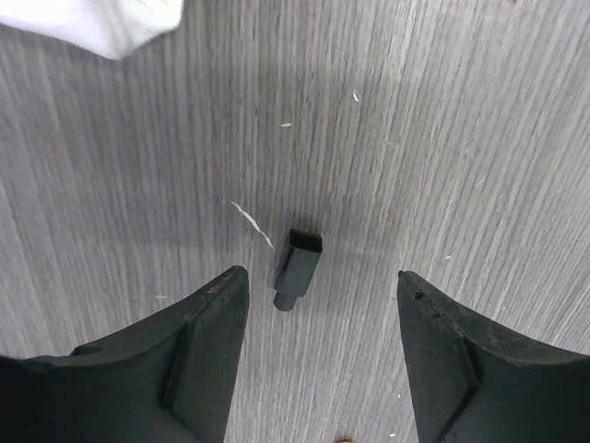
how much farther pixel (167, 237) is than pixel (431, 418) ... 65 mm
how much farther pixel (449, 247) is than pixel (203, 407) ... 62 mm
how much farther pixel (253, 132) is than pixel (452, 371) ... 58 mm
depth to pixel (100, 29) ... 91 mm
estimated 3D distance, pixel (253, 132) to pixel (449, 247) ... 90 mm
